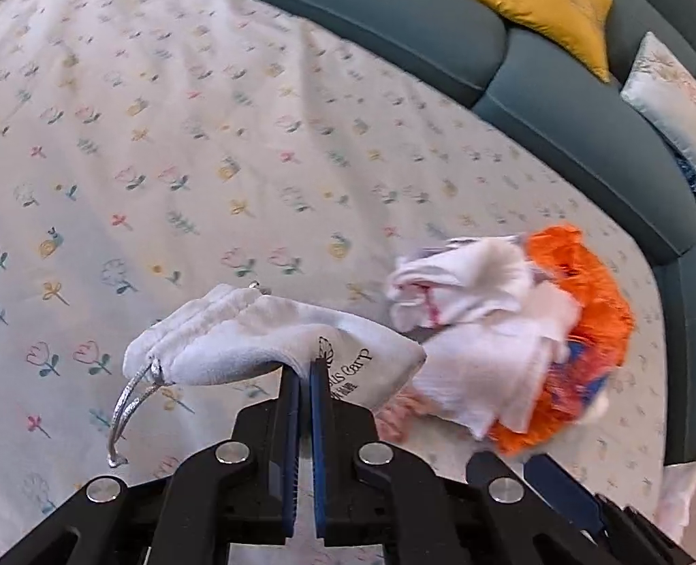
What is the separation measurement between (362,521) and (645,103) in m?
1.220

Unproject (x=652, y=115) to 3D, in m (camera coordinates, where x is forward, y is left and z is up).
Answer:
(0.836, -0.830, 0.424)

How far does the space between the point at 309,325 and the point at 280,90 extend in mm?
279

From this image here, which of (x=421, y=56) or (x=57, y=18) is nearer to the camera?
(x=57, y=18)

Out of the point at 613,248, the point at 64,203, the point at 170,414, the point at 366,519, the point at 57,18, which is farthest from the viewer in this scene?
the point at 613,248

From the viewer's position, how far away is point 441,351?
25.7 centimetres

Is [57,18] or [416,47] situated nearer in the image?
[57,18]

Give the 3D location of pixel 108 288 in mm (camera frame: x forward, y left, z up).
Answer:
(217, 139, -5)

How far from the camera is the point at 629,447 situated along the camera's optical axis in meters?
0.319

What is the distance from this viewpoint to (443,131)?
0.407 metres

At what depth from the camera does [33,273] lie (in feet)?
0.656

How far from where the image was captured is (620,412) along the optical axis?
33.1 centimetres

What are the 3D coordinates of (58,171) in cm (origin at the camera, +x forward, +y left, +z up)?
(23.2, 19.9, 7.6)

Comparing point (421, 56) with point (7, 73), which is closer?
point (7, 73)

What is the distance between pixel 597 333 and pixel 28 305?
0.381m

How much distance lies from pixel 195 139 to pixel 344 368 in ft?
0.759

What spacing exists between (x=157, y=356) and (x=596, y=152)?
946 millimetres

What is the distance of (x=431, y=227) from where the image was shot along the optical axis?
1.099ft

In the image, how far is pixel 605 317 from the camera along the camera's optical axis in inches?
10.76

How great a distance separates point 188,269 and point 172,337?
121 millimetres

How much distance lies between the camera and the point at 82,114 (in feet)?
0.846

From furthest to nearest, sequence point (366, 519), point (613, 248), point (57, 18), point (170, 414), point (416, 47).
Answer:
point (416, 47), point (613, 248), point (57, 18), point (170, 414), point (366, 519)

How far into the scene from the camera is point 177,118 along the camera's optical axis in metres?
0.289
